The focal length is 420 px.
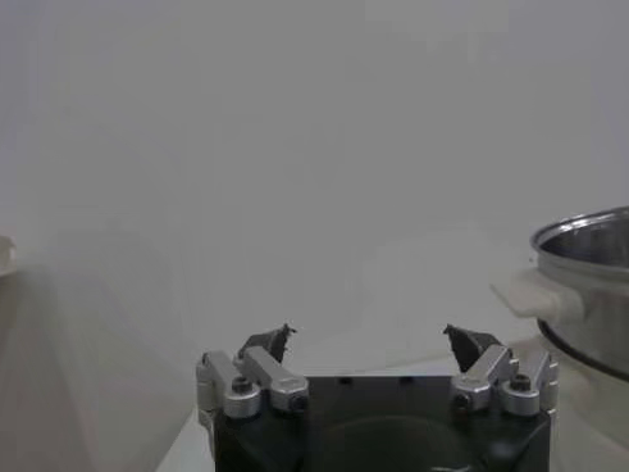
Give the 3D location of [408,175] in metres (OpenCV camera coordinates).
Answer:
(0.137, -0.089, 0.607)

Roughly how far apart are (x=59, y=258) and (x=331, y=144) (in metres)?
0.432

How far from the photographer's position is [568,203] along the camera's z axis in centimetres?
60.7

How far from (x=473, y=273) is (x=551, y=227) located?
0.262 meters

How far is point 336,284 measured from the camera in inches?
25.39

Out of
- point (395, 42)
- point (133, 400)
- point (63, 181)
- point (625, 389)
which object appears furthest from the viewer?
point (133, 400)

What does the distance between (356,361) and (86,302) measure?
0.423m

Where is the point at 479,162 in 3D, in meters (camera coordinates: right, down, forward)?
(0.243, -0.108, 0.600)

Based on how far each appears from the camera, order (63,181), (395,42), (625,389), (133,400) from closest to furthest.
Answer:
(625,389), (395,42), (63,181), (133,400)

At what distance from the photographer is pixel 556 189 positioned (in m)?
0.603

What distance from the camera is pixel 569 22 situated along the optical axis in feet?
1.818

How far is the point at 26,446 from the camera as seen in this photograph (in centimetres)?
72.1

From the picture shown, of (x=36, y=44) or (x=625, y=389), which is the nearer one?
(x=625, y=389)

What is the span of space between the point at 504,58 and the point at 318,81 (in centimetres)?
26.2

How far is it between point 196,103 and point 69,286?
33.4 cm

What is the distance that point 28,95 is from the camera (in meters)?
0.598

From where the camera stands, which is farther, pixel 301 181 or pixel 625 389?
pixel 301 181

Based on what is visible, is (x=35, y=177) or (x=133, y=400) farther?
(x=133, y=400)

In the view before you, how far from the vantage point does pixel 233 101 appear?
593mm

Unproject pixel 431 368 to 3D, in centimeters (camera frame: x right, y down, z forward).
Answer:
(17.7, 20.0, 62.5)

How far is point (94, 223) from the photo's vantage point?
2.077 feet

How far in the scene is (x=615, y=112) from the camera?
1.887 ft

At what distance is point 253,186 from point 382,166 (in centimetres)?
18.9
